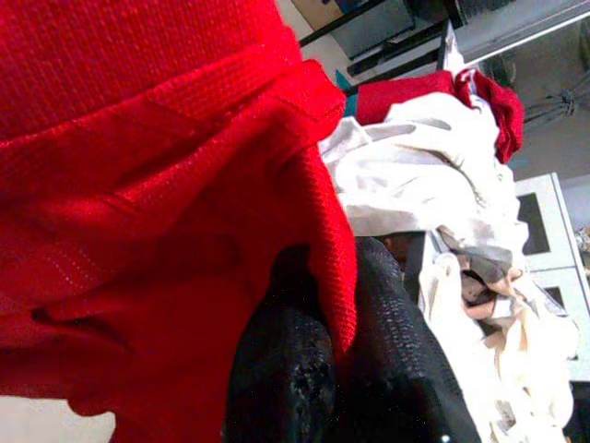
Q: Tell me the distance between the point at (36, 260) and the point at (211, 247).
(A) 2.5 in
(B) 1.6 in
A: (B)
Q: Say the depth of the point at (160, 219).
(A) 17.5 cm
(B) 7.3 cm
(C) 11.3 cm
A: (B)
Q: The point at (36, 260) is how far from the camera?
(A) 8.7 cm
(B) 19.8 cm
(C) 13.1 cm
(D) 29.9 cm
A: (A)
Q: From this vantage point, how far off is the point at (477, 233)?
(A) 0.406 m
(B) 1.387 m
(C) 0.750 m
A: (A)
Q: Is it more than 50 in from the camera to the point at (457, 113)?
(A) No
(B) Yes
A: (A)
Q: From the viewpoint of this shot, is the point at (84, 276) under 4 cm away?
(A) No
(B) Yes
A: (A)
